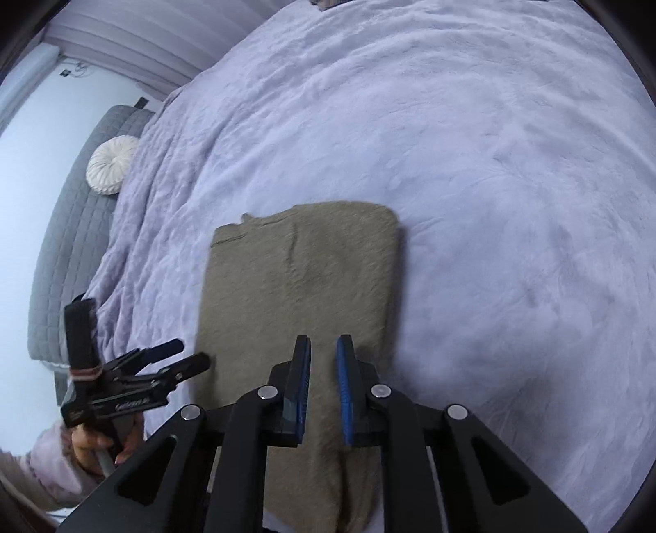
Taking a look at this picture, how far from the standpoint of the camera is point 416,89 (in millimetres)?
164

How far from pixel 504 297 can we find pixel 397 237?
74 mm

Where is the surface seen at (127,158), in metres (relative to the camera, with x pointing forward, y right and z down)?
(0.864, -0.959, -0.594)

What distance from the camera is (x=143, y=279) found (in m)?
0.437

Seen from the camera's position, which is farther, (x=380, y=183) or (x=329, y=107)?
(x=329, y=107)

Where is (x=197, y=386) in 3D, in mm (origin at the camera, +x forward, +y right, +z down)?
(226, -131, 112)

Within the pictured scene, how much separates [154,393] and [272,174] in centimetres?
23.6

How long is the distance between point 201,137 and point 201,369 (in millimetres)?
526

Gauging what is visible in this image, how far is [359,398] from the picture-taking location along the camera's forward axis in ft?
0.251

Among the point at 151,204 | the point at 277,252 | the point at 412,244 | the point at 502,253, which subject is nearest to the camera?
the point at 502,253

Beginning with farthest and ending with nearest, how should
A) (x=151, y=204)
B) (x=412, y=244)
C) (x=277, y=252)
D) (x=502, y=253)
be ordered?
(x=151, y=204)
(x=277, y=252)
(x=412, y=244)
(x=502, y=253)

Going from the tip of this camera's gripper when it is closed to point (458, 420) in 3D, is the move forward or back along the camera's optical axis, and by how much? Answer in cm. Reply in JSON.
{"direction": "back", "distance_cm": 7.0}

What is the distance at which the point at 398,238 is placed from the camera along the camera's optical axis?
151mm

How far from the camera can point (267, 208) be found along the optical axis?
0.234m

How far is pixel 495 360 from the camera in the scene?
0.342ft

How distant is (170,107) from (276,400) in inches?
58.32

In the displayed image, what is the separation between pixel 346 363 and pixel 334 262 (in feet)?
0.281

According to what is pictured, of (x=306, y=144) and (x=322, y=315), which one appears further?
(x=306, y=144)

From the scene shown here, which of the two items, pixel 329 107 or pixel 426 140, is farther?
pixel 329 107

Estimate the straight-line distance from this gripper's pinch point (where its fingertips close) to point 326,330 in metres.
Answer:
0.030

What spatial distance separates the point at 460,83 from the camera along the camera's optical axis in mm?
140

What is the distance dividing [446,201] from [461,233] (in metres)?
0.023

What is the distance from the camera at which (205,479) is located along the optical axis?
50 mm

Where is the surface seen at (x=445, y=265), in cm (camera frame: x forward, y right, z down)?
(13.1, 6.9, -0.8)

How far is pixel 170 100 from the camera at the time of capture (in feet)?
3.177

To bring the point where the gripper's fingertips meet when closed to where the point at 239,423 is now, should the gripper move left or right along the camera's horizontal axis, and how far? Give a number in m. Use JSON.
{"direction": "left", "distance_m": 0.025}

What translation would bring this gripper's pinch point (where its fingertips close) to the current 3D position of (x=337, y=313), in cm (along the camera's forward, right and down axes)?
(2.9, 0.8, -1.5)
